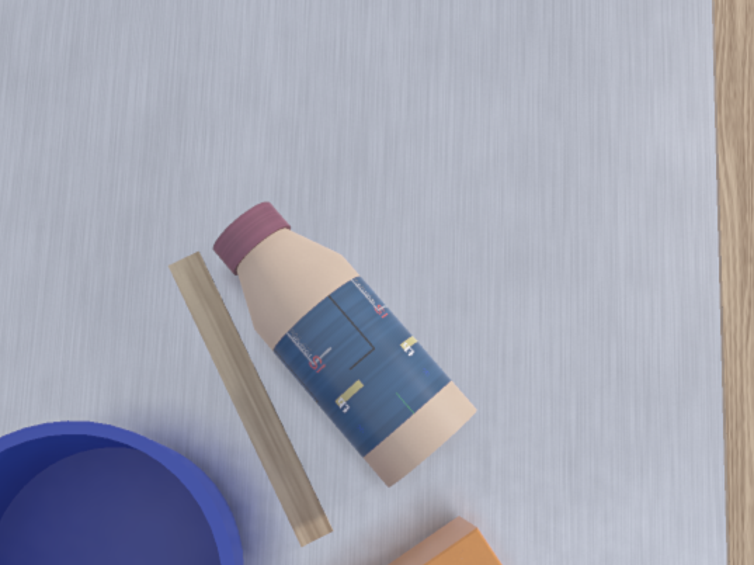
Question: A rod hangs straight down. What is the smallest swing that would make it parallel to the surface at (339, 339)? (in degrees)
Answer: 87

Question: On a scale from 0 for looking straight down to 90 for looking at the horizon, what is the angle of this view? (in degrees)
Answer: 10

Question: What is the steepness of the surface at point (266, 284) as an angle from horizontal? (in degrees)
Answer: 35

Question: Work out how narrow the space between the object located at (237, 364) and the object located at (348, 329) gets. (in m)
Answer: 0.013

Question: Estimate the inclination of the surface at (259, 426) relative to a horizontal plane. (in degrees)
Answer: 0

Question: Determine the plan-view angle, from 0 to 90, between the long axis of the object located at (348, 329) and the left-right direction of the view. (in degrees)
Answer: 49

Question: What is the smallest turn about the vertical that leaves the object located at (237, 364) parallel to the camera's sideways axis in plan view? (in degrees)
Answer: 63

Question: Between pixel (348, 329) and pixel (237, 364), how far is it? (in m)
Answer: 0.063

